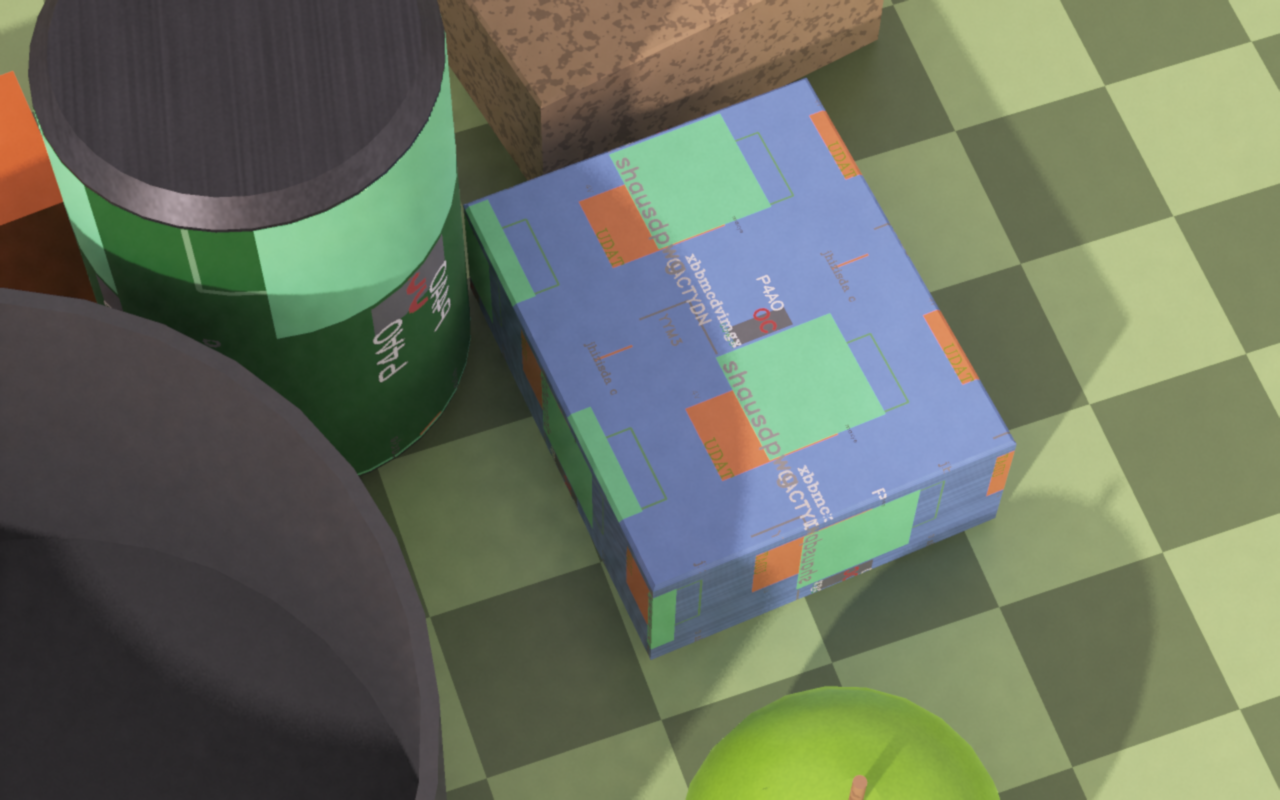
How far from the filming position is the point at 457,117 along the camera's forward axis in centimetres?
61.0

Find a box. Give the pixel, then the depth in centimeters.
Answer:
(734,365), 54.1 centimeters

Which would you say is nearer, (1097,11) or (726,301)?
(726,301)

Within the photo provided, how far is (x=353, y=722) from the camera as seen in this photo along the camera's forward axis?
53.8 centimetres

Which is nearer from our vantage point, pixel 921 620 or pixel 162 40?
pixel 162 40

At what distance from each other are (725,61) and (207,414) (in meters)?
0.158

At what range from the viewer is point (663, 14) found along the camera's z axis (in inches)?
22.65

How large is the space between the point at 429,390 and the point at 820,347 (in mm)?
80

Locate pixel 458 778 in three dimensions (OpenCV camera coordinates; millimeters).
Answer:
(-35, 74, 537)

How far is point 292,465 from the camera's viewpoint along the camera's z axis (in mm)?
482

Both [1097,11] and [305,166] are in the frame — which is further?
[1097,11]

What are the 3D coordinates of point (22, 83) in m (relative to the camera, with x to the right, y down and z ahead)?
(-0.138, -0.071, 0.613)

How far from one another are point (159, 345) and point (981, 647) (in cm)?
17.9

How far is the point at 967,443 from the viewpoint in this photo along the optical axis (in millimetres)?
533

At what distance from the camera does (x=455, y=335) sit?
556 mm

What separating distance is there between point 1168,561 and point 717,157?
0.124 meters

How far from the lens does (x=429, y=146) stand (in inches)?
19.28

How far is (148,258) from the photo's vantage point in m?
0.486
